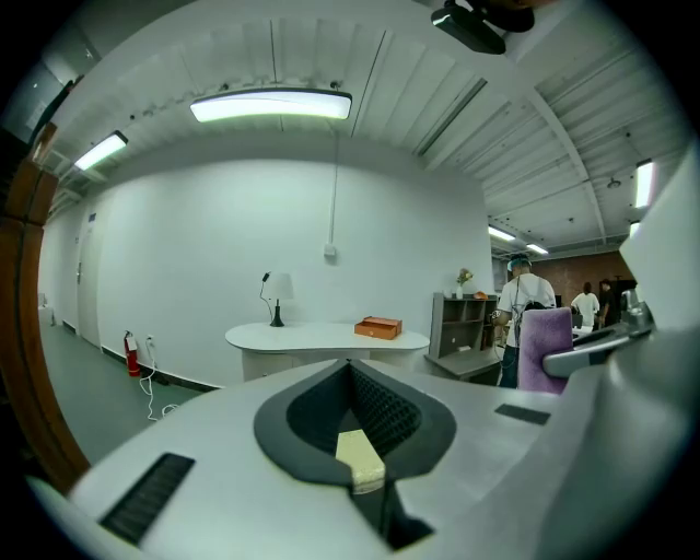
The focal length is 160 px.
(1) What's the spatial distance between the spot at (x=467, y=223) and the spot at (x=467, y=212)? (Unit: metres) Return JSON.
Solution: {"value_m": 0.15}
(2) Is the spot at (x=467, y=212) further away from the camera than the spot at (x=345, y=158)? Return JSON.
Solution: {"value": true}
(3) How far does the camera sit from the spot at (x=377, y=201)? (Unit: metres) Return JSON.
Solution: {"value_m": 1.41}
